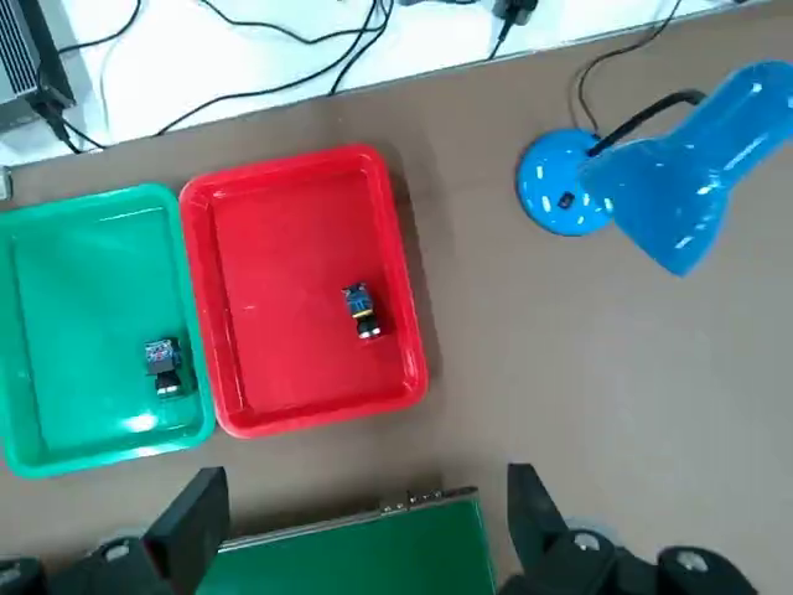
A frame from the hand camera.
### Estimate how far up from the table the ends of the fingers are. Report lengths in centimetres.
~46.0 cm

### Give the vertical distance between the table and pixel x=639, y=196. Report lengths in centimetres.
~30.2 cm

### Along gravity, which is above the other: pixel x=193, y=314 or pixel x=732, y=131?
pixel x=732, y=131

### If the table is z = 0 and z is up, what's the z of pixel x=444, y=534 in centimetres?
~6.8 cm

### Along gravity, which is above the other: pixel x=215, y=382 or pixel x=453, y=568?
pixel x=453, y=568

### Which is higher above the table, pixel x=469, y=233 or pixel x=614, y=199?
pixel x=614, y=199

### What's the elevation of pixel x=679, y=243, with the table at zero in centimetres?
~30.1 cm

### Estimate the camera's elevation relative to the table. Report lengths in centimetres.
~61.8 cm

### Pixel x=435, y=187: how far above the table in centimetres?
~0.0 cm

